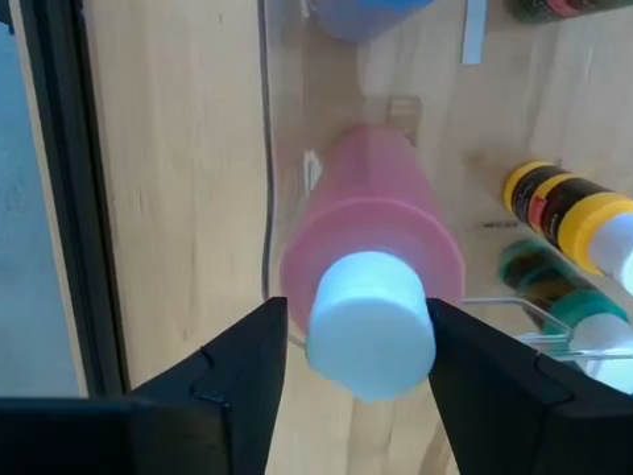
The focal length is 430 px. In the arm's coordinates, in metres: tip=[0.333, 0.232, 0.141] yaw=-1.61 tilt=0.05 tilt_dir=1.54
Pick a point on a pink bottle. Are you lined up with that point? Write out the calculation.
Pink bottle: pixel (372, 259)
Where the gripper would land: (353, 316)
Offset right in the picture ≈ 0.003 m
Offset up in the picture ≈ 0.017 m
Picture right, in the arm's axes = (cos(yaw), sin(yaw)) = (cos(-1.61), sin(-1.61)) = (-0.039, -0.999)
Picture up, in the arm's axes = (-sin(yaw), cos(yaw)) = (0.999, -0.039)
Move = offset right × picture right + offset up × picture up = 0.003 × (-0.039, -0.999) + 0.017 × (0.999, -0.039) = (0.017, -0.004) m
Target = tip + move = (0.333, 0.232) + (0.017, -0.004) = (0.350, 0.228) m
Distance to move = √(0.017² + (-0.004)²) = 0.017 m
Lined up (within 0.02 m)? 0.017 < 0.02, so yes
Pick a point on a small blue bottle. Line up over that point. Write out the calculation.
Small blue bottle: pixel (355, 24)
Where the gripper would land: (353, 316)
Offset right in the picture ≈ 0.004 m
Offset up in the picture ≈ 0.084 m
Picture right, in the arm's axes = (cos(yaw), sin(yaw)) = (cos(-1.61), sin(-1.61)) = (-0.039, -0.999)
Picture up, in the arm's axes = (-sin(yaw), cos(yaw)) = (0.999, -0.039)
Move = offset right × picture right + offset up × picture up = 0.004 × (-0.039, -0.999) + 0.084 × (0.999, -0.039) = (0.084, -0.007) m
Target = tip + move = (0.333, 0.232) + (0.084, -0.007) = (0.417, 0.225) m
Distance to move = √(0.084² + (-0.007)²) = 0.084 m
Lined up before the move (within 0.02 m)? 0.084 ≥ 0.02, so no
